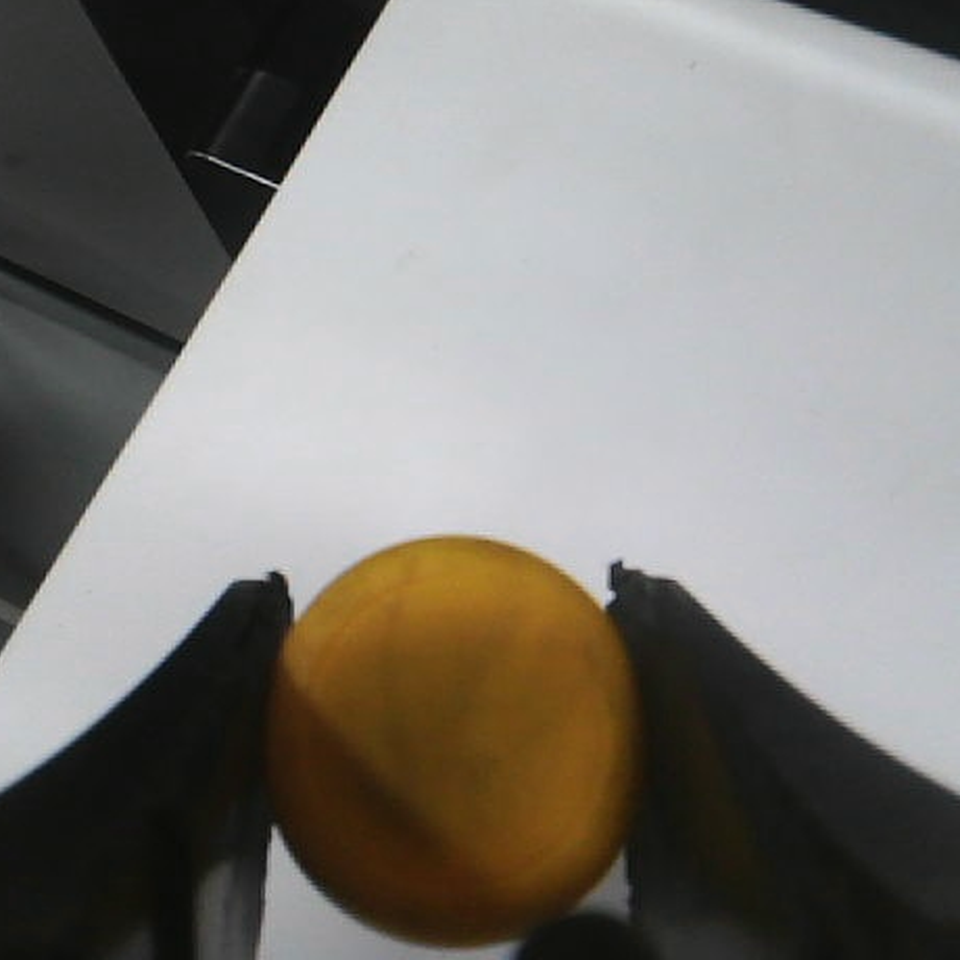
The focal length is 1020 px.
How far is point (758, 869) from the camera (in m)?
0.078
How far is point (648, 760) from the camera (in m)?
0.104
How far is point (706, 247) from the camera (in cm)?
20.9
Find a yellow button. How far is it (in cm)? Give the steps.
Position in the image: (453, 771)
Edge pixels: (268, 740), (637, 740)
Size in the image = 637 − 268 = 369 px
Real size ≈ 3.6 cm
Distance from the camera = focal length × real size ÷ size in the image = 1020 × 3.6 ÷ 369 = 10.0 cm
